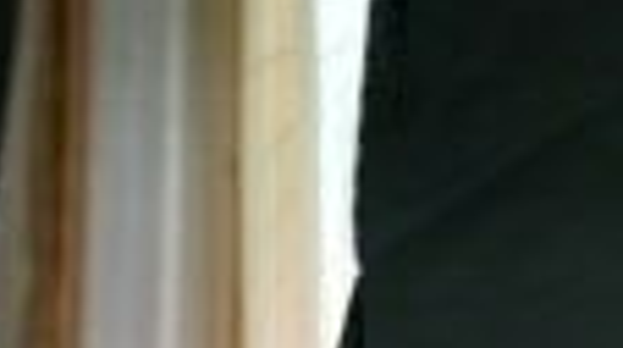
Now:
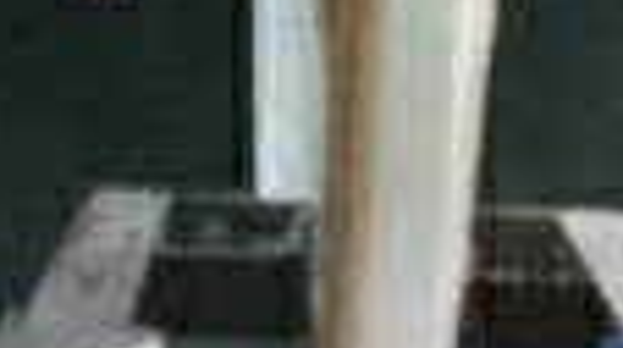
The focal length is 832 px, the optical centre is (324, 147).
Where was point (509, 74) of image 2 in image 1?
out of view
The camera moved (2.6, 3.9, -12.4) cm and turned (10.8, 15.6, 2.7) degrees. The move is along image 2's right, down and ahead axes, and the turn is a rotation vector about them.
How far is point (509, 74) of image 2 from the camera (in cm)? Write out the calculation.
In image 1: out of view, so can't triangulate
Estimated depth ~ 53.5 cm
